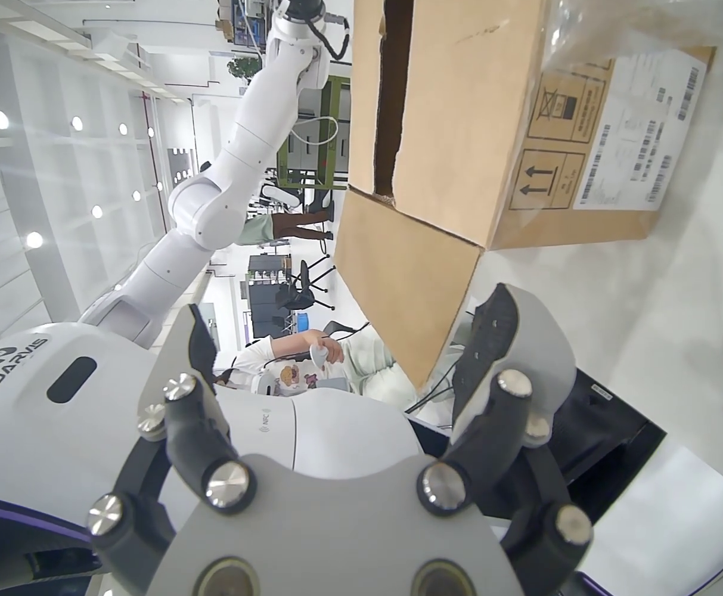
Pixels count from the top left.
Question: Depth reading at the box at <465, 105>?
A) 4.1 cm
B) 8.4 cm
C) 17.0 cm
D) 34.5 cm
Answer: C

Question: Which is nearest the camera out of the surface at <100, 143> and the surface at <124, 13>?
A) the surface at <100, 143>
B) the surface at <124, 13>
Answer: B

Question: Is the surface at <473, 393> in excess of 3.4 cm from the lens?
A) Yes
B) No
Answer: A

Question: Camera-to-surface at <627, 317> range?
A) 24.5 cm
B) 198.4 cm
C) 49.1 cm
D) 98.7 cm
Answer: A

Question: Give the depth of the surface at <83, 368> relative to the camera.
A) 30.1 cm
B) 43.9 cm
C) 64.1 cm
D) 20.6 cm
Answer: A

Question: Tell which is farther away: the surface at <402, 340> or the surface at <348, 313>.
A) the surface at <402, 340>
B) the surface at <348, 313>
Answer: B

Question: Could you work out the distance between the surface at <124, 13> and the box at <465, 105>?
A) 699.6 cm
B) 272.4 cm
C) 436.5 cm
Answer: A

